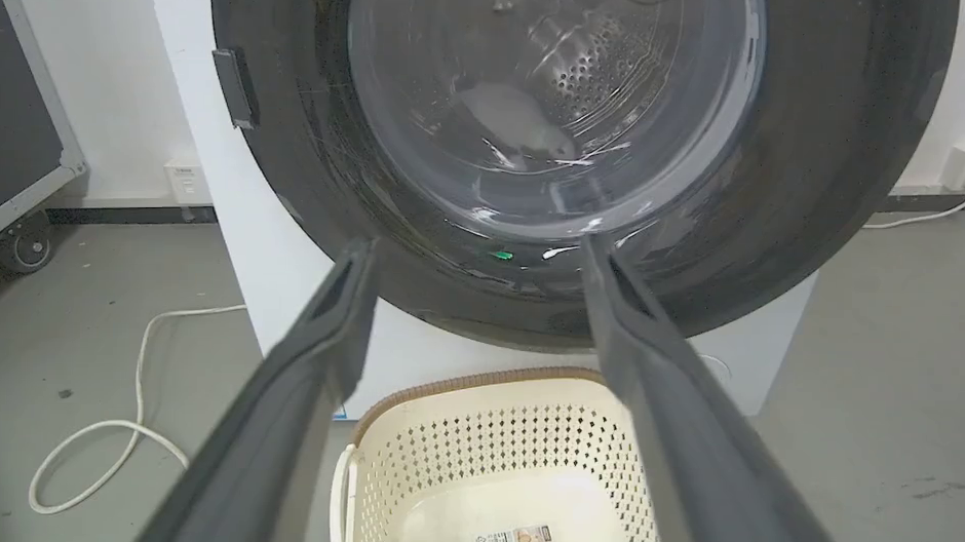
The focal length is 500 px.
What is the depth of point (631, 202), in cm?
47.6
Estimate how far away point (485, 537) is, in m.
0.547
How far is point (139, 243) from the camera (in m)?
1.095
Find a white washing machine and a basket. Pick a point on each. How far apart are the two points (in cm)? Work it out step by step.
White washing machine: at (561, 50), depth ≈ 44.1 cm
Basket: at (488, 487), depth ≈ 59.4 cm
Gap across the image ≈ 47.3 cm
Depth gap = 59.4 - 44.1 = 15.3 cm
Total distance = sqrt(gap across the image^2 + depth gap^2) = sqrt(47.3^2 + 15.3^2) = 49.7 cm
